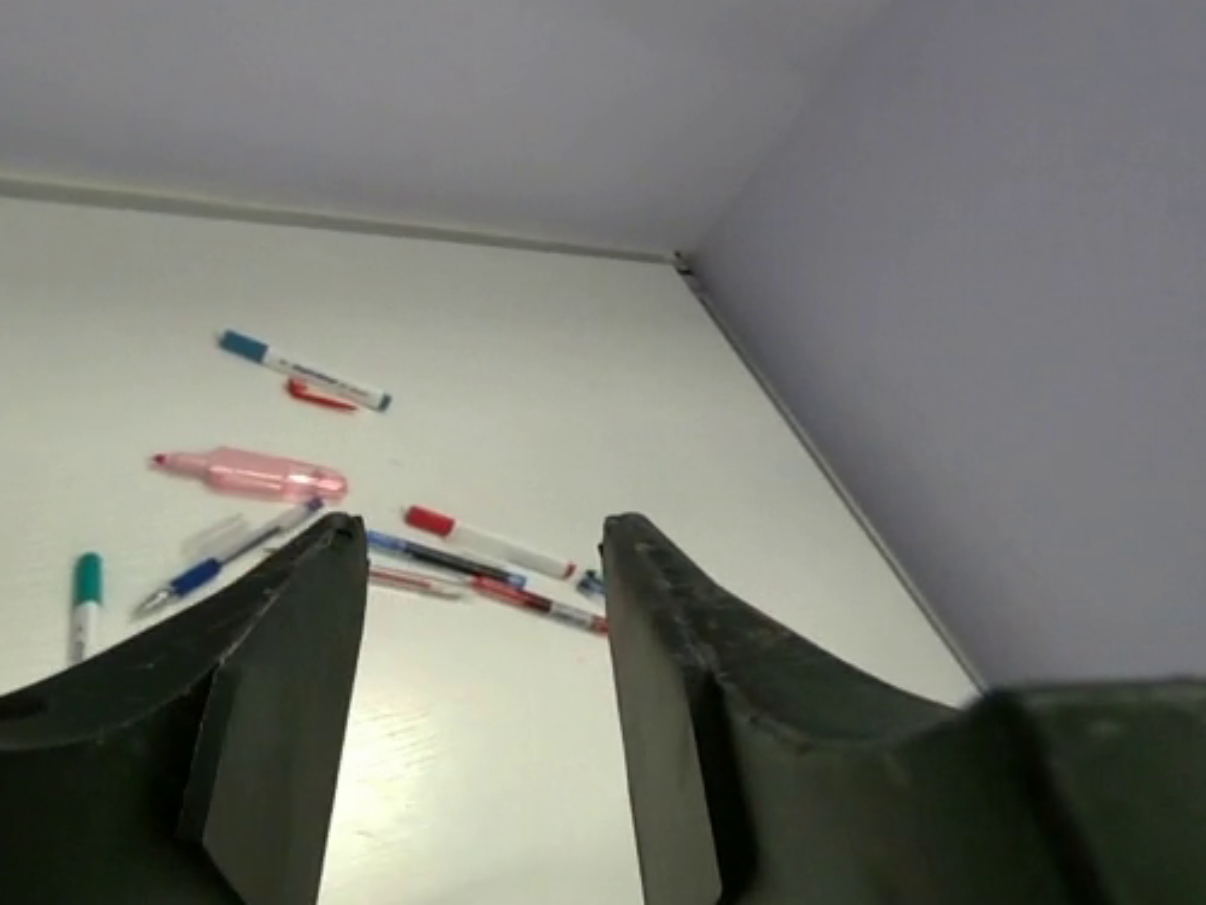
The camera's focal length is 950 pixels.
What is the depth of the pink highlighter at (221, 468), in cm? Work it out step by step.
True span ≈ 11.6 cm
Opposite edges: (153, 457), (345, 489)
Apparent span = √((345 − 153)² + (489 − 457)²) = 195 px
Distance = focal length × true span ÷ apparent span = 950 × 11.6 ÷ 195 = 56.5 cm
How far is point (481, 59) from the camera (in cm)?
76.2
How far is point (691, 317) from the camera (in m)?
0.98
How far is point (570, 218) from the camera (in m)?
0.97
